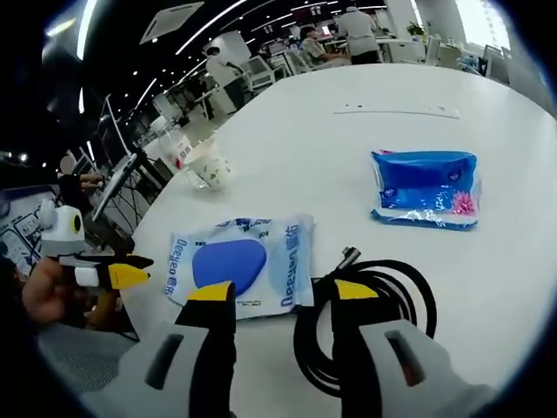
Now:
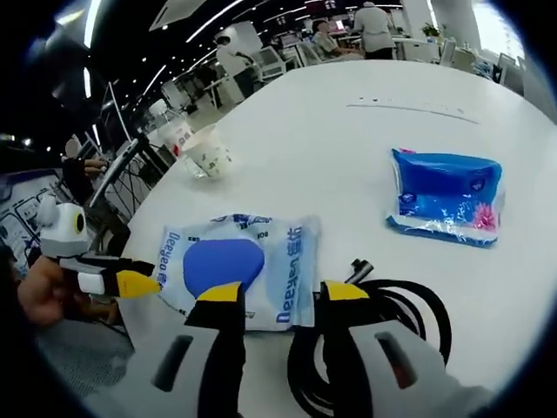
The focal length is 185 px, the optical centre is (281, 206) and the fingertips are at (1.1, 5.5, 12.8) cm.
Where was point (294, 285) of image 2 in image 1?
[294, 273]
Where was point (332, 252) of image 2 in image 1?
[325, 243]
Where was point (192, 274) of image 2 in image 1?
[201, 275]
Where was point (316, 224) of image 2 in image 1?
[309, 221]
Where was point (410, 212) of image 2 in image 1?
[392, 204]
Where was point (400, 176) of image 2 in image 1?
[380, 174]
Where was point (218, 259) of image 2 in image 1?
[225, 259]
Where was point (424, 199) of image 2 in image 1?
[404, 193]
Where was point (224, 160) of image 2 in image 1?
[224, 171]
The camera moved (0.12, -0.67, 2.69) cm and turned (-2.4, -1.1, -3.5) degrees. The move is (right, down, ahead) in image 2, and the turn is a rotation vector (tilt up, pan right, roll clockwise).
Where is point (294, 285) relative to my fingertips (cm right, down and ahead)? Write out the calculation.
Same point in image 1: (294, 273)
Lens distortion: too large to triangulate
Depth ≈ 13.0 cm
Right of the camera ≈ 1.0 cm
Down from the camera ≈ 6.0 cm
From the fingertips = (right, down, depth) - fingertips = (1.0, 6.0, 13.0) - (1.1, 5.5, 12.8) = (-0.1, 0.5, 0.2) cm
Is that point where the fingertips would close? yes
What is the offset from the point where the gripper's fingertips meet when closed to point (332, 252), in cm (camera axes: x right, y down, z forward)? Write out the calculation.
Same point in image 1: (325, 243)
Lens distortion: small
Without the rotation = (325, 243) rotated by (2.4, 1.1, 3.5) degrees = (326, 238)
Shift in y = 238 - 252 = -14 px
Pixels from centre = 238 - 206 = 32 px
Depth = (focal length · move down - pixels from centre · move ahead) / shift = (185 · (-0.67) - 32 · 2.69) / (-14) = (-123.95 - 86.08) / (-14) = -210.03 / (-14) = 15.0 cm
Right of the camera ≈ 4.4 cm
Down from the camera ≈ 3.9 cm
From the fingertips = (right, down, depth) - fingertips = (4.4, 3.9, 15.0) - (1.1, 5.5, 12.8) = (3.3, -1.6, 2.2) cm
Is that point where the fingertips would close? no
